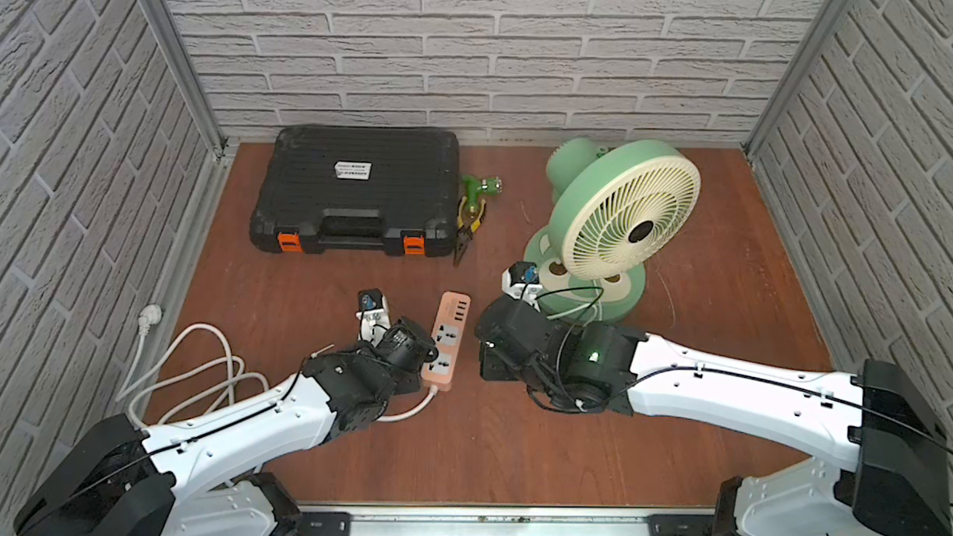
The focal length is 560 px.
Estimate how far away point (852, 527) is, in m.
0.510
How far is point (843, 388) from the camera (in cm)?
45.2
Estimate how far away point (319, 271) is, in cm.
102.6
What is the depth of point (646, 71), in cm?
112.9
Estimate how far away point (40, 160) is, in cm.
73.5
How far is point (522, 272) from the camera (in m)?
0.713
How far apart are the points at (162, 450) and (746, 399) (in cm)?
48.4
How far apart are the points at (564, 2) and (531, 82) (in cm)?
18.6
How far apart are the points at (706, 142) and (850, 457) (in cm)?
93.7
